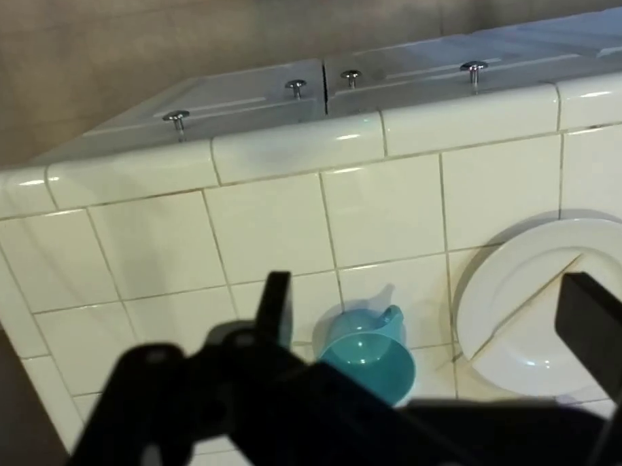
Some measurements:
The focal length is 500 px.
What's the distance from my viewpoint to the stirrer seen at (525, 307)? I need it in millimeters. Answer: 508 millimeters.
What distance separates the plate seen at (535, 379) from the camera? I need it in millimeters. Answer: 528 millimeters.
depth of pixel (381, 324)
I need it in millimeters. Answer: 474 millimeters.
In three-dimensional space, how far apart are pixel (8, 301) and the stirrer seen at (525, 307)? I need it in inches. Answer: 20.9 inches.
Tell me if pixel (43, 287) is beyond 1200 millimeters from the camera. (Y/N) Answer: N.
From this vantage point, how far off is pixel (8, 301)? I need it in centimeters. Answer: 52.5 centimeters.
